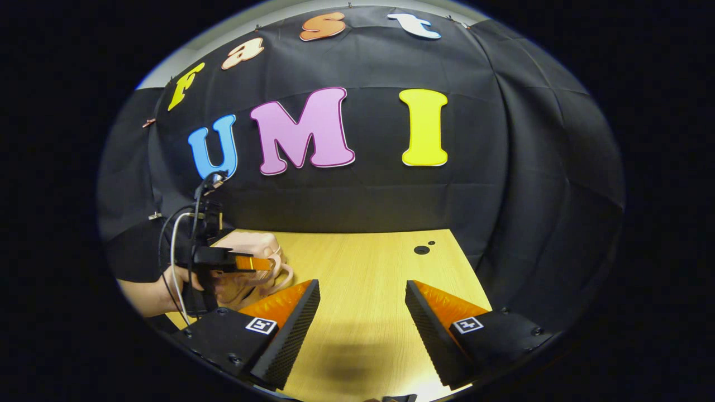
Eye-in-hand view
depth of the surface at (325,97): 18.5 inches.
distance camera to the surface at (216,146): 20.9 inches.
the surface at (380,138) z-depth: 20.9 inches.
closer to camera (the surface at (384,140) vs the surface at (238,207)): The surface at (384,140).
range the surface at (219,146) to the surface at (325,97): 19.3 inches.
